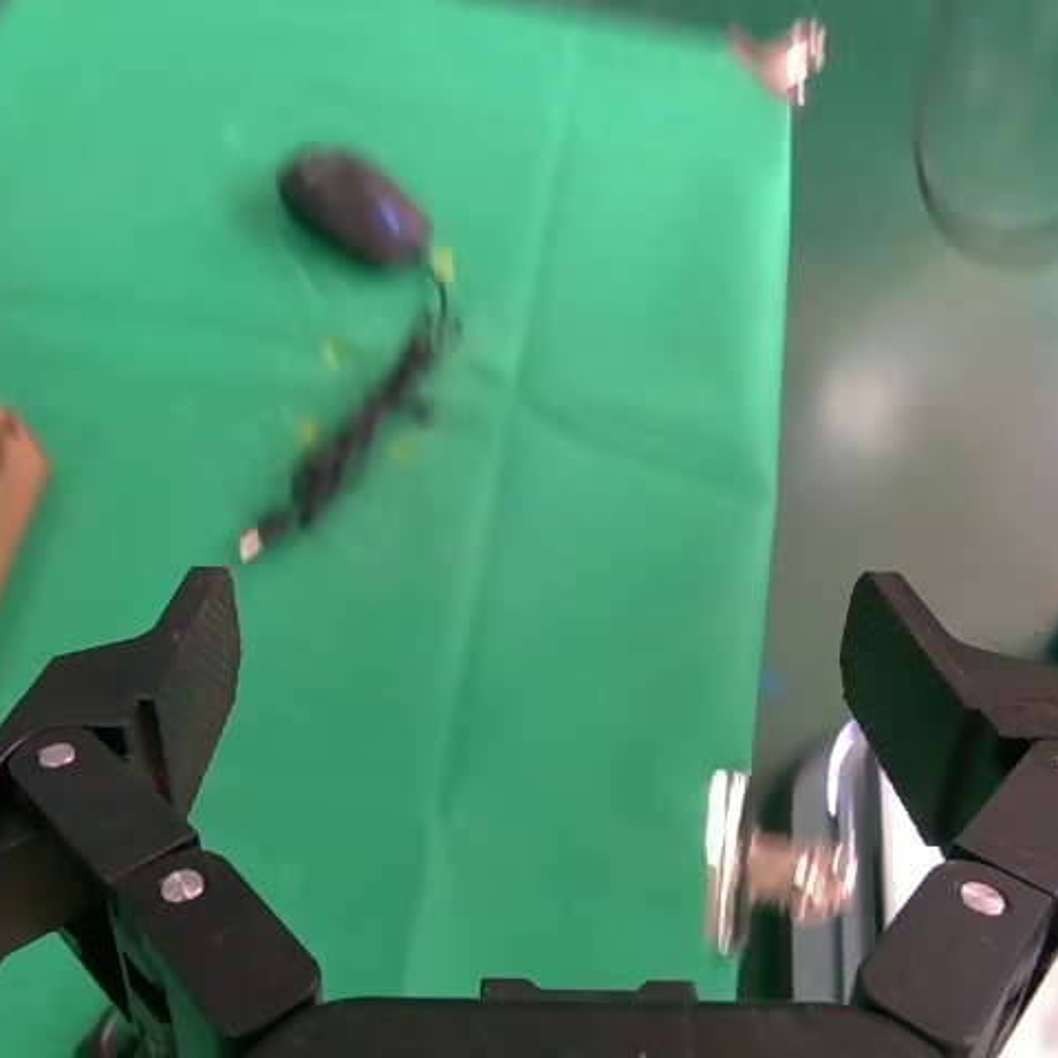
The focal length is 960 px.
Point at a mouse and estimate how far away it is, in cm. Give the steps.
Position in the image: (355, 206)
Edge pixels: (288, 163), (429, 254)
Apparent size = √((429 - 288)² + (254 - 163)²) = 168 px
Real size ≈ 10.3 cm
Distance from the camera = focal length × real size / apparent size = 960 × 10.3 / 168 = 58.9 cm
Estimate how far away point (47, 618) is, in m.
0.47
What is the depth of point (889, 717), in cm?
14.0
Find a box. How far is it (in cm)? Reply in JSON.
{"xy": [5, 474], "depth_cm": 47.2}
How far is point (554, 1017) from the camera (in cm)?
7.0
